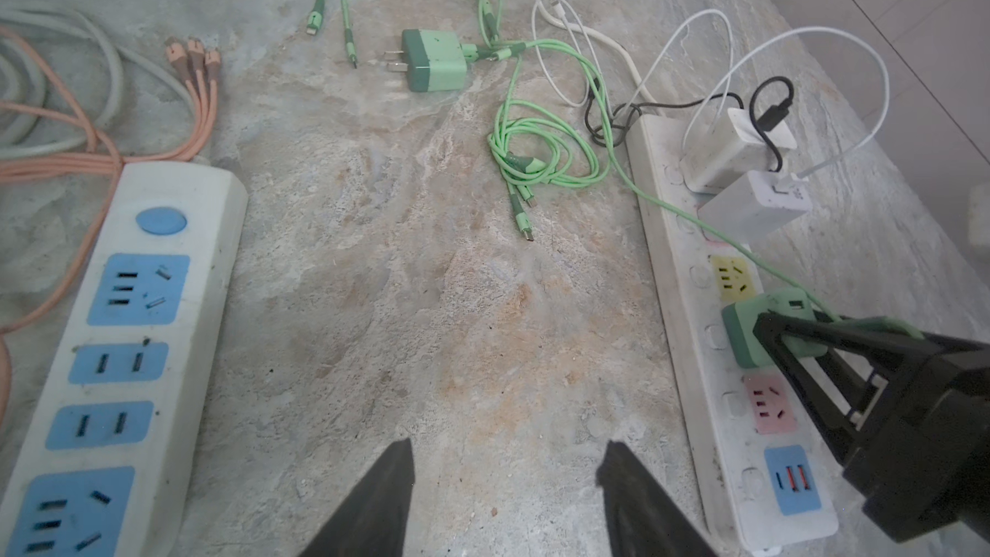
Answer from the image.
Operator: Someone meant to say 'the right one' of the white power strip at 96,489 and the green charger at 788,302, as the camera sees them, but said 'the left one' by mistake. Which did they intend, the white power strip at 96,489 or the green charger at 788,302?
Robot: The green charger.
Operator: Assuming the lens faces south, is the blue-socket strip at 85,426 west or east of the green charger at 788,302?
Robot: East.
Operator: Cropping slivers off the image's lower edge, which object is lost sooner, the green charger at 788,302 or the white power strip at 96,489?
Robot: The white power strip.
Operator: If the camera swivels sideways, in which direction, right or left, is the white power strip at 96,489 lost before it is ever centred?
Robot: Right.
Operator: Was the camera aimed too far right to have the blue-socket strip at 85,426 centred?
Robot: Yes.
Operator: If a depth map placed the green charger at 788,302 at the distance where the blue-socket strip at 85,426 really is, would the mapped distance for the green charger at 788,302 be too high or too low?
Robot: Too low.
